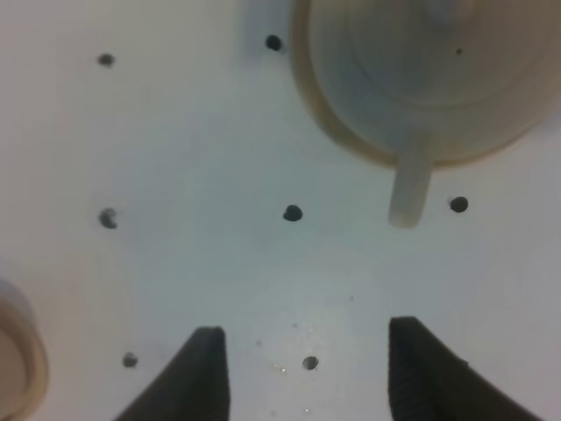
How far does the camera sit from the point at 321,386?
0.247m

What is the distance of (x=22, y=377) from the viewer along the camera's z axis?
0.259 meters

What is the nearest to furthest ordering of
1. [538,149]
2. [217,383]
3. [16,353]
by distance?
[217,383] → [538,149] → [16,353]

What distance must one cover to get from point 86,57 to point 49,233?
0.084m

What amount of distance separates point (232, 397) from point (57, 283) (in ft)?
0.330

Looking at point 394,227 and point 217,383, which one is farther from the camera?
point 394,227

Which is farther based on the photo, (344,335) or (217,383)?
(344,335)

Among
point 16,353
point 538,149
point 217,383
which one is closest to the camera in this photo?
point 217,383

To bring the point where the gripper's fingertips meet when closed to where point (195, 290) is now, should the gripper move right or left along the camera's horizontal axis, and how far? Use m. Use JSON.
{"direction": "left", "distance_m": 0.043}

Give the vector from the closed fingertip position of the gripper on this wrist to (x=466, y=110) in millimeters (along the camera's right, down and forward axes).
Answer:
(51, -59, 36)

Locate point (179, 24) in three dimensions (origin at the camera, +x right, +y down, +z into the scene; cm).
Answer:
(-4.4, -8.0, 23.0)

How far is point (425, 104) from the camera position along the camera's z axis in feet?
0.516

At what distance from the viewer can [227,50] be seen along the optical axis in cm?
22.8

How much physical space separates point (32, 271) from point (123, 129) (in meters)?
0.085

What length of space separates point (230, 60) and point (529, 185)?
13.3 cm

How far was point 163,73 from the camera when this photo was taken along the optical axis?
23.4 centimetres

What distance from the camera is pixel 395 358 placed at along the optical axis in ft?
0.362

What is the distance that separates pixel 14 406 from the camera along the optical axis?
0.260 metres

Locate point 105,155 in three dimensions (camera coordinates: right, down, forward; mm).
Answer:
(-81, -25, 245)

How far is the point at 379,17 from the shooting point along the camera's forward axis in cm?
15.3

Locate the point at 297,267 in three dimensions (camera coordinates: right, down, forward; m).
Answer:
(0.007, 0.025, 0.239)

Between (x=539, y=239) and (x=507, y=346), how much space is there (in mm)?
48

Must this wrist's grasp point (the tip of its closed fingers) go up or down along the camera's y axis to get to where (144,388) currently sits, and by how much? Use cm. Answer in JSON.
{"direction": "down", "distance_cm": 5.6}

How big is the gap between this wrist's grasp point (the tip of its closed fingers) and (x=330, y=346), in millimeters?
128

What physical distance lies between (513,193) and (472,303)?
0.049 meters

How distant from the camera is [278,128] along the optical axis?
23.0 cm

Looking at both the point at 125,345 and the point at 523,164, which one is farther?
the point at 125,345
